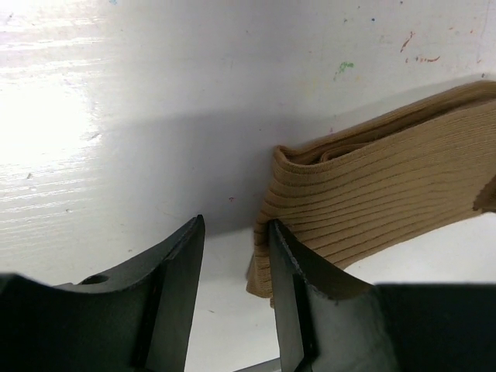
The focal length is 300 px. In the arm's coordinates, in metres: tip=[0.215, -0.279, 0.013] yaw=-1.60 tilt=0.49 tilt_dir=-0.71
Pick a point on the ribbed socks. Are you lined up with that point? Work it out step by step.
Ribbed socks: at (372, 178)
Spot straight below the gripper: (231, 215)
Offset right in the picture ≈ 0.069 m
Offset up in the picture ≈ 0.019 m
Picture right, in the arm's axes = (cos(yaw), sin(yaw)) = (cos(-1.60), sin(-1.60)) = (-0.029, -1.000)
Picture up, in the arm's axes = (-sin(yaw), cos(yaw)) = (1.000, -0.029)
Move = offset right × picture right + offset up × picture up = 0.069 × (-0.029, -1.000) + 0.019 × (1.000, -0.029) = (0.017, -0.070) m
Target = tip + move = (0.215, -0.279) + (0.017, -0.070) = (0.232, -0.349) m
Distance to move = √(0.017² + (-0.070)²) = 0.072 m
Lined up (within 0.02 m)? 0.072 ≥ 0.02, so no
